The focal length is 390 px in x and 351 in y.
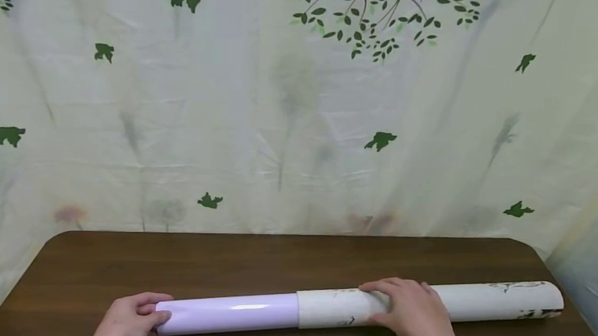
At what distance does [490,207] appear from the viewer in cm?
77.8

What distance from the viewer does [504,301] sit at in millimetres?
612

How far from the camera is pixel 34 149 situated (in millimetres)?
655

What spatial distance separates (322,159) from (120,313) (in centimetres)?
40.9

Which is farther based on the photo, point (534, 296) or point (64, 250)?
point (64, 250)

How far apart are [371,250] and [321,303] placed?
0.250 meters

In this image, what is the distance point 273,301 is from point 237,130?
31.5 centimetres

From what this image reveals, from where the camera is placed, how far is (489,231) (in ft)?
2.665

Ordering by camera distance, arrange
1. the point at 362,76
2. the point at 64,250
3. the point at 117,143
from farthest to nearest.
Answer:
the point at 64,250
the point at 117,143
the point at 362,76

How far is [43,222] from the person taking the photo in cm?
73.0

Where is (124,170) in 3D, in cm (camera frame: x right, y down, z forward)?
(-31.8, 0.5, 69.4)

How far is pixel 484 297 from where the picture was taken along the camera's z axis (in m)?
0.613

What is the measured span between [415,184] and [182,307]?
477mm

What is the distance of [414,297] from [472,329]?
19.1 cm

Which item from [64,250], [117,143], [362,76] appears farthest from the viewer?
[64,250]

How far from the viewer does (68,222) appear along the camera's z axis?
76.8cm

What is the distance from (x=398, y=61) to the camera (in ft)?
1.909

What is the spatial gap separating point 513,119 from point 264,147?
0.410m

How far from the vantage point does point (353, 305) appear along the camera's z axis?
1.950ft

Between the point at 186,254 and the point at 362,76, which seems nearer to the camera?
the point at 362,76

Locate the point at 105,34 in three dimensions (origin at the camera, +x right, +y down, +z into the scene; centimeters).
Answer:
(-26.7, -20.4, 54.2)

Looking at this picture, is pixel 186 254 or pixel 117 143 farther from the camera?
pixel 186 254

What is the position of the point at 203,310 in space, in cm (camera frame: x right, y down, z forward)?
(-14.5, 24.1, 56.3)
